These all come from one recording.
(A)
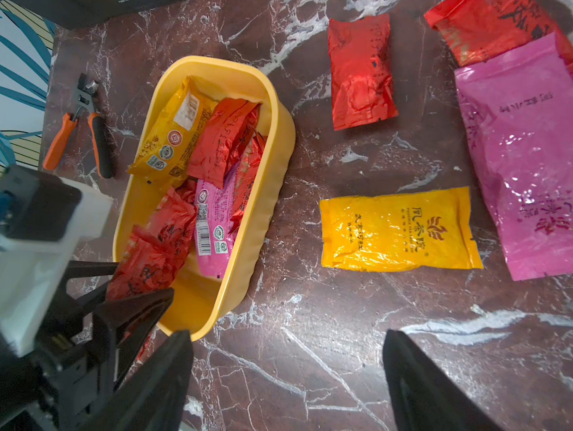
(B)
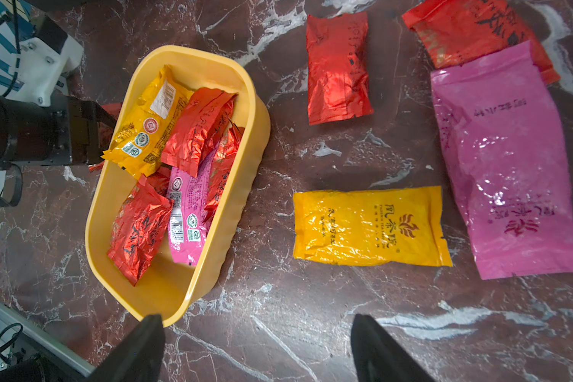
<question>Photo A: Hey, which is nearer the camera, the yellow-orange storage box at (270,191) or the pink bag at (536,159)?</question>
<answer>The pink bag</answer>
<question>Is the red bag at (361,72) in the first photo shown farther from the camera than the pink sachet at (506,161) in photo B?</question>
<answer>Yep</answer>
